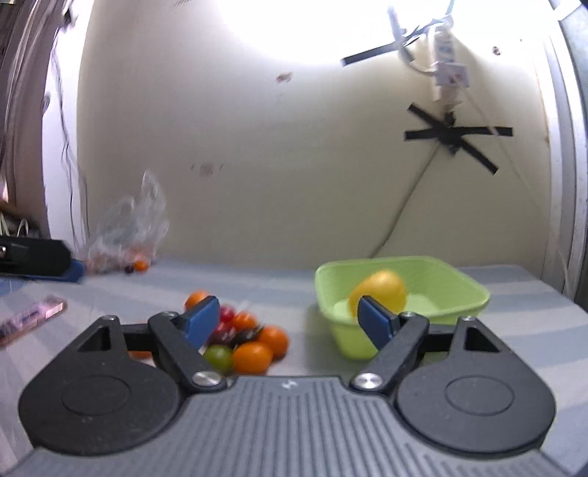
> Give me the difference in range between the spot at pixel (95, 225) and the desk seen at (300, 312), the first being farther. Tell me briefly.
Something like 42.5 centimetres.
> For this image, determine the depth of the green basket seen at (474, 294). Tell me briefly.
Roughly 22.1 centimetres from the viewpoint.
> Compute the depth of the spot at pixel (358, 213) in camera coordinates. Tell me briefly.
The camera is 49.5 centimetres from the spot at pixel (358, 213).
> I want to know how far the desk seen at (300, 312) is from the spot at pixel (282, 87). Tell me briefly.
I get 41.8 centimetres.
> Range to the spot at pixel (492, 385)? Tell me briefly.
The camera is 4.3 centimetres from the spot at pixel (492, 385).
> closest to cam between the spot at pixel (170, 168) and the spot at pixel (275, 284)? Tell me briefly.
Going with the spot at pixel (275, 284).
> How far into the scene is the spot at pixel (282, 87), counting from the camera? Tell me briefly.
Approximately 48.4 centimetres.
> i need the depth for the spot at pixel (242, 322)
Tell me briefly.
It's roughly 25.4 centimetres from the lens.
